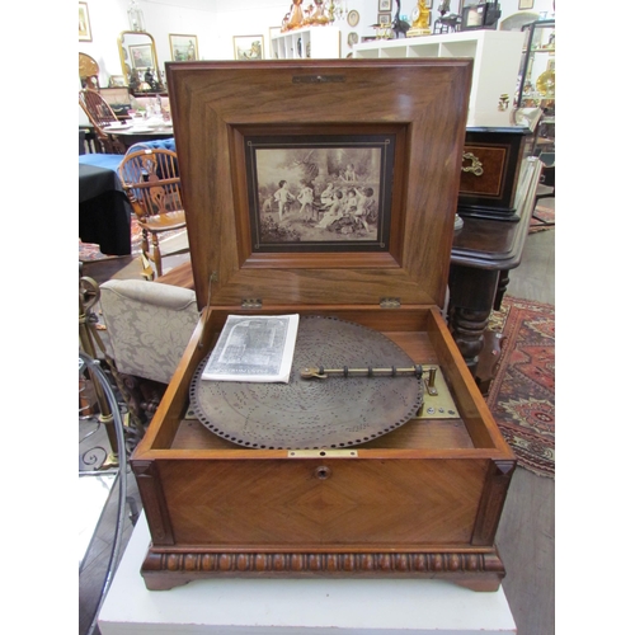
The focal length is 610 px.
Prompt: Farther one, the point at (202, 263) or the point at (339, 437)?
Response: the point at (202, 263)

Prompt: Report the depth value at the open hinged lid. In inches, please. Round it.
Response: 46 inches

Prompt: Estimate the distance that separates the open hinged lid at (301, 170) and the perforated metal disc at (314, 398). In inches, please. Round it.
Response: 17 inches

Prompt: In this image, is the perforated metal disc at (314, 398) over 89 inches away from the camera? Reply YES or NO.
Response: NO

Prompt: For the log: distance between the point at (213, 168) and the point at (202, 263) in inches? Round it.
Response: 7 inches

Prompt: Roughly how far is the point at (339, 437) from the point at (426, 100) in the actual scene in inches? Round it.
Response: 24 inches

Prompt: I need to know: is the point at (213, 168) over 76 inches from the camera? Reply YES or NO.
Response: NO

